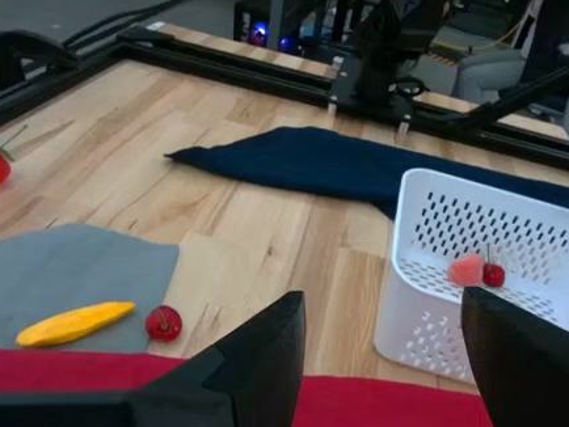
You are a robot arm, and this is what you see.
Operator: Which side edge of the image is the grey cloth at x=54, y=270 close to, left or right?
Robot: left
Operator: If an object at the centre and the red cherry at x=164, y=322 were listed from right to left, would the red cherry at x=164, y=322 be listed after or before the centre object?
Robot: after
